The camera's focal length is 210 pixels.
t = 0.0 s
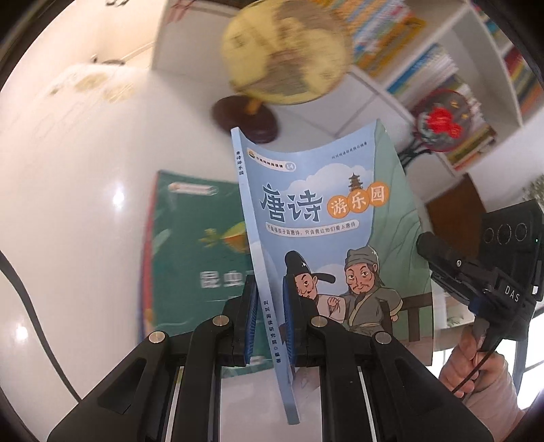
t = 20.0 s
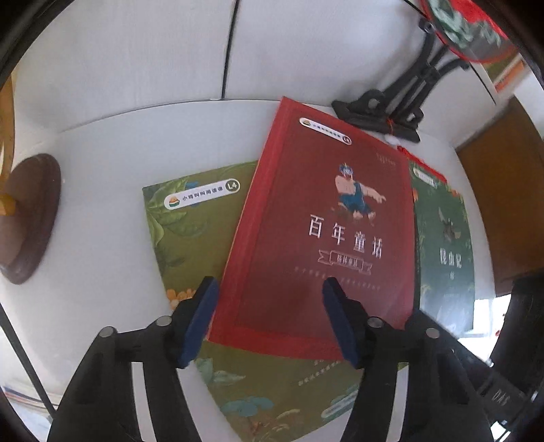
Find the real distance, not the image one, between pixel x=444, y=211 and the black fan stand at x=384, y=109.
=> 16.0 centimeters
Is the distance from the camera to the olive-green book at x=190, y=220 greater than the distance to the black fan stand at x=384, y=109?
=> nope
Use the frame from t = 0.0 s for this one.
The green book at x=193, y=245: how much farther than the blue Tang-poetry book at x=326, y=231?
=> 4.6 centimeters
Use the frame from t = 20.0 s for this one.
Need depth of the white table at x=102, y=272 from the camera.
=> 12.0 centimeters
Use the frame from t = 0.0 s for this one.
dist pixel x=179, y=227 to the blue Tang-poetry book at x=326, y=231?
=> 14.5 centimeters
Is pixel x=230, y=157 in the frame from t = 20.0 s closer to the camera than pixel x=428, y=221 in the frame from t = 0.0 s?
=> yep
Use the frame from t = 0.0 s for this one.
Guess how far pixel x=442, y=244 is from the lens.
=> 11.4 centimeters
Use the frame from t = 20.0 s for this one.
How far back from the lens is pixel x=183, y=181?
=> 15.0 centimeters
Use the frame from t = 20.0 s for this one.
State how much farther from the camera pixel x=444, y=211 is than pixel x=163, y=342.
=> 15.1 centimeters
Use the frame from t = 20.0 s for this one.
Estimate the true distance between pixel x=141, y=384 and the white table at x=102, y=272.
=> 9.2 centimeters
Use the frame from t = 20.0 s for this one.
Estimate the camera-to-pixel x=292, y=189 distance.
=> 16.1 centimeters
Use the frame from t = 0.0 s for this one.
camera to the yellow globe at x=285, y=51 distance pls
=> 17.7 centimeters
